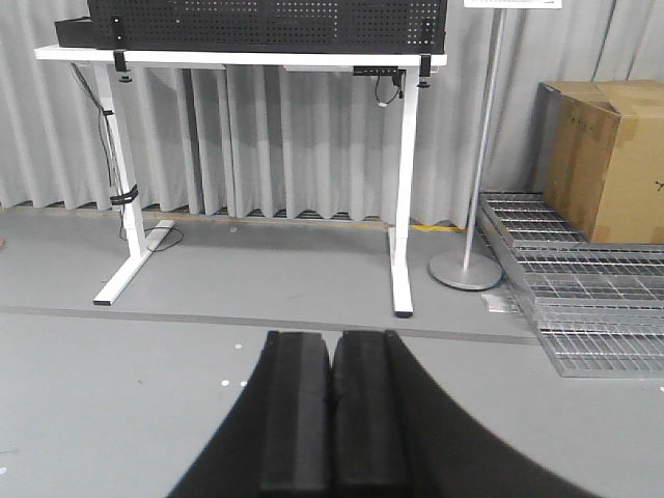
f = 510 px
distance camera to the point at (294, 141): 229 cm
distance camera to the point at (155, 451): 124 cm
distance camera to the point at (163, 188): 242 cm
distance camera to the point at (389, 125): 221 cm
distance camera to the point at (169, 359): 154 cm
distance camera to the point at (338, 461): 8 cm
